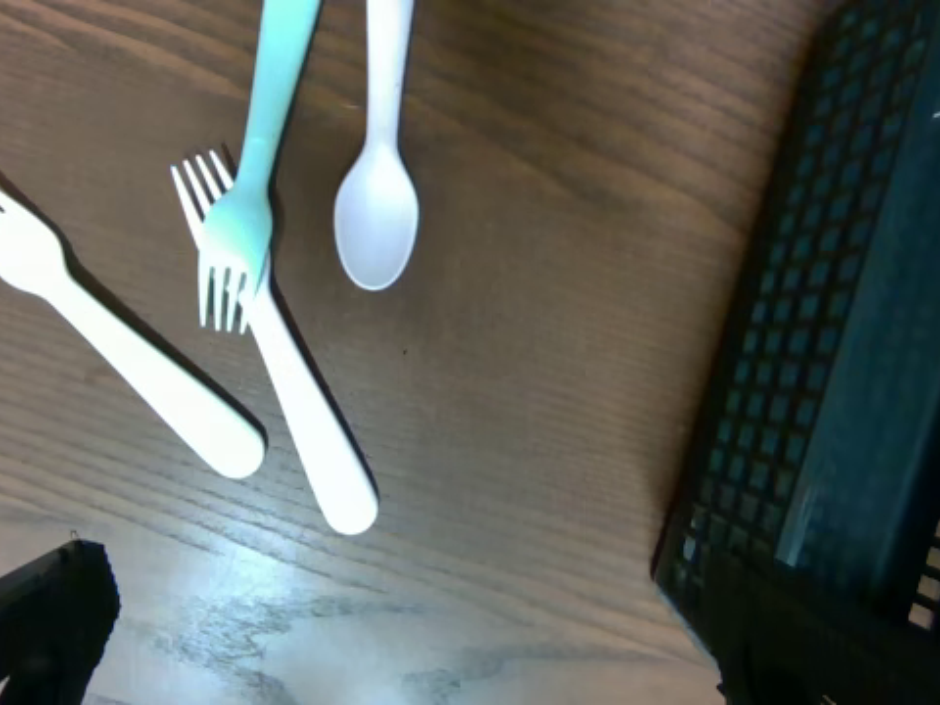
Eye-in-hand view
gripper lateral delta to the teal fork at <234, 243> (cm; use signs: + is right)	-6.3
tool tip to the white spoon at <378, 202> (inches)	7.2
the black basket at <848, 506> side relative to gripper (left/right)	right
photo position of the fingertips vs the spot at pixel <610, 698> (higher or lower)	higher
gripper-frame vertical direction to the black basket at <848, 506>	down
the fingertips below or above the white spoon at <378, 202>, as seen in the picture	below
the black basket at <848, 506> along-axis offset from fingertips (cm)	14.8
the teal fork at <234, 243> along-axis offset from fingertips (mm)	163
